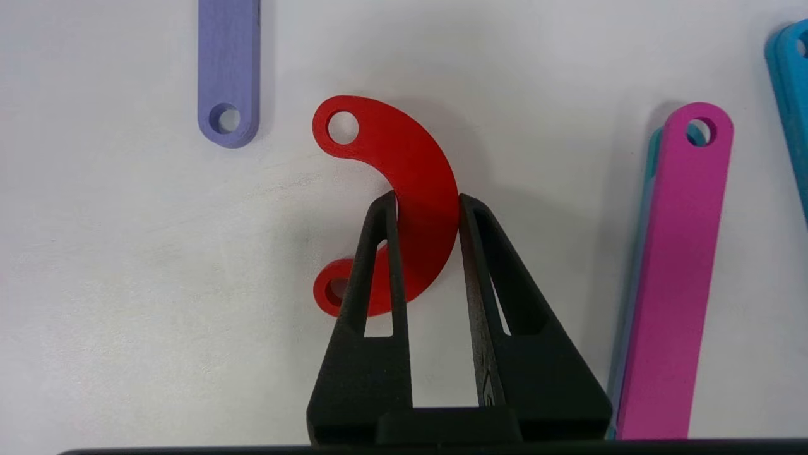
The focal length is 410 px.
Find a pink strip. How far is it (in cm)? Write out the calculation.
Position in the image: (691, 169)
Opposite edges: (642, 267), (711, 278)
Span in the image = sqrt((711 - 642)^2 + (278 - 267)^2) = 70 px
Actual span ≈ 2.1 cm
Distance from the camera = focal length * actual span / span in the image = 410 * 2.1 / 70 = 12.3 cm
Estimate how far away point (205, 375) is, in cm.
13.6
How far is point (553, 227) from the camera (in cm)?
13.6
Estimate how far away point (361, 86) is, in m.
0.14
